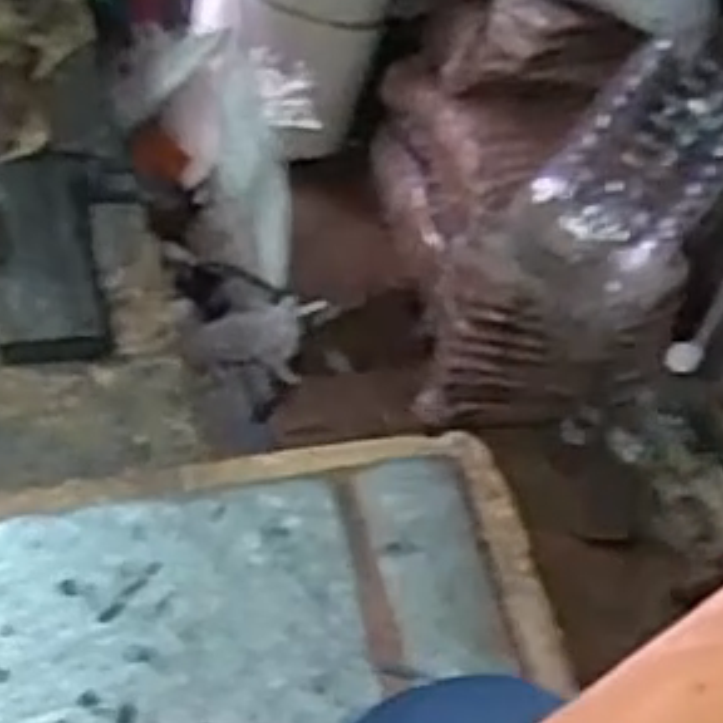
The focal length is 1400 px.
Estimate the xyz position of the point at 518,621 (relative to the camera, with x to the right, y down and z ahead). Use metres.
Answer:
(0.059, 0.099, 0.542)

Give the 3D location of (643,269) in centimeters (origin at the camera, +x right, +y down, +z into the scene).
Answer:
(35.4, -11.5, 181.9)

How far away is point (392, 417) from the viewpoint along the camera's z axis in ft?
6.38

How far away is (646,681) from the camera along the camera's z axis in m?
0.36

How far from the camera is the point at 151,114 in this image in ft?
3.93

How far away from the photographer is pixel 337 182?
2.31 meters

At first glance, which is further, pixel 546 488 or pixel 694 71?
pixel 546 488

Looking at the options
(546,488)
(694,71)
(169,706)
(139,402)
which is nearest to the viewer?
(169,706)

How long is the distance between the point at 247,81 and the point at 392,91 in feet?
3.77

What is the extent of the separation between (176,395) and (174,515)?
0.12m

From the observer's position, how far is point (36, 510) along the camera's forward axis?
1.858 ft

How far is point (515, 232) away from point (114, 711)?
1356 millimetres

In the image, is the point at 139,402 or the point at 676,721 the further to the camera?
the point at 139,402

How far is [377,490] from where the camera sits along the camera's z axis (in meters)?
0.57

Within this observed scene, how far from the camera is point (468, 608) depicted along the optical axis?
54.1 centimetres

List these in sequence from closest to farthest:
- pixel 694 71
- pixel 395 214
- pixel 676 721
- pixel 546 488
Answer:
pixel 676 721, pixel 694 71, pixel 546 488, pixel 395 214

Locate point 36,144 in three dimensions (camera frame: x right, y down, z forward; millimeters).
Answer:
(-198, -132, 842)

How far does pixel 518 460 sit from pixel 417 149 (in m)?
0.56

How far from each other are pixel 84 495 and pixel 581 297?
1301mm

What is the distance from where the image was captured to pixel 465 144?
79.26 inches

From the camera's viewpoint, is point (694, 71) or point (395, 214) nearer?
point (694, 71)

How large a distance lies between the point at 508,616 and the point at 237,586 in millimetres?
104

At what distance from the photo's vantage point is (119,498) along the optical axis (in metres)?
0.57
